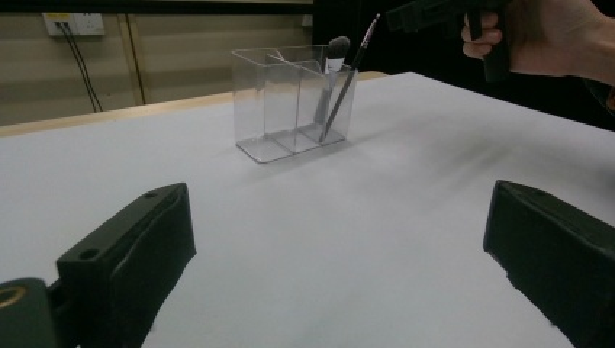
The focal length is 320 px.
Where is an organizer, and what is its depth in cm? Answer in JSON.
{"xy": [285, 93], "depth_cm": 29.5}
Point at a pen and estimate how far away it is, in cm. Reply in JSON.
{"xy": [324, 137], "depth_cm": 36.0}
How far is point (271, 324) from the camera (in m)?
0.177
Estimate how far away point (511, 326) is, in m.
0.188
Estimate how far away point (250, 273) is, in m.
0.206
